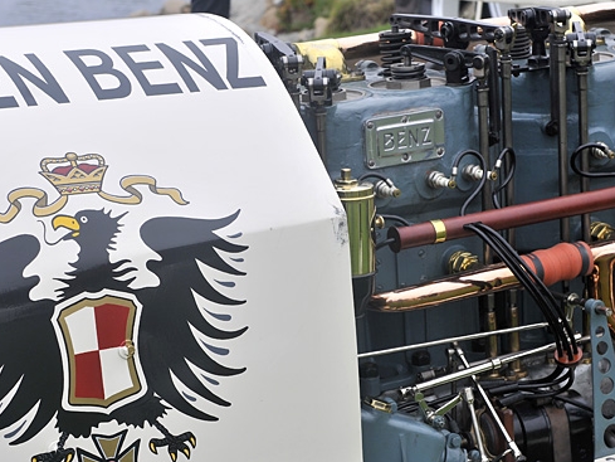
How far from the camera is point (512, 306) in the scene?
2.45m

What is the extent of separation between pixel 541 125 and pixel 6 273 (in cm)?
124

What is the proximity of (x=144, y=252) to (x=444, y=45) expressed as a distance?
111 cm

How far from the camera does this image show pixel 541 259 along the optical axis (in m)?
2.26

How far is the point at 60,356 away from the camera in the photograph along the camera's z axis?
1671mm

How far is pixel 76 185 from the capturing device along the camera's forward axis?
1.73 meters

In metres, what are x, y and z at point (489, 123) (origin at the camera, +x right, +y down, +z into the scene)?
(0.36, -0.21, 2.39)

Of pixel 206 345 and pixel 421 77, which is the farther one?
pixel 421 77

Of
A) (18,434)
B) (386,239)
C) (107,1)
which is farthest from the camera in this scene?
(107,1)

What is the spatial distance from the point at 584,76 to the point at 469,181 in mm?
331

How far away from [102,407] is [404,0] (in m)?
6.43

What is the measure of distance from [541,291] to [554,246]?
29 cm

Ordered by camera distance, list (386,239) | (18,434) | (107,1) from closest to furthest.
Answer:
(18,434) → (386,239) → (107,1)

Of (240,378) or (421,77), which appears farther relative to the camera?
(421,77)

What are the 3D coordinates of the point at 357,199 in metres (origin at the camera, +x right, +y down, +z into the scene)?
(0.08, -0.05, 2.00)

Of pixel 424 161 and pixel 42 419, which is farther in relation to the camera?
pixel 424 161

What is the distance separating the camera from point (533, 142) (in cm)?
250

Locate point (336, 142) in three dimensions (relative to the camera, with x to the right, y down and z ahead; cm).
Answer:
(5, -16, 221)

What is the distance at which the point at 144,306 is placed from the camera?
5.66ft

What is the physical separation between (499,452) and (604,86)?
2.62ft

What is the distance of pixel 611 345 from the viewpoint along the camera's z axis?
2.30m

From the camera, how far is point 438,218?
2.40m

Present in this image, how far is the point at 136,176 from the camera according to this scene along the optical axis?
5.80 ft
